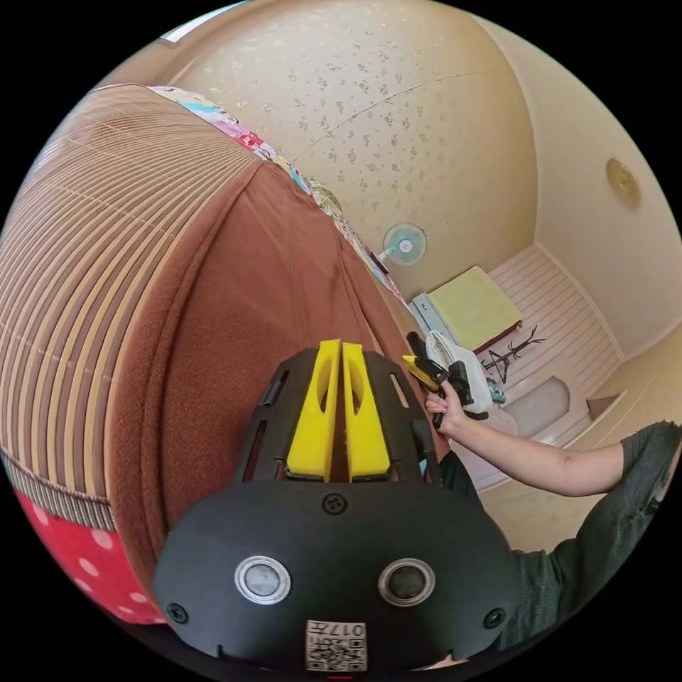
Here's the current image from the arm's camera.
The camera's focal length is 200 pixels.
Depth of the spot at (175, 363) from the viewer (inches)?
=> I'd say 3.7 in.
Depth estimate for the spot at (438, 229), please. In inches, please.
=> That's 83.3 in.
Between the spot at (511, 427) and the spot at (345, 275), which is nearer the lens?
=> The spot at (345, 275) is closest.
Tell me if the spot at (204, 342) is nearer to the camera than 2 in.
=> no
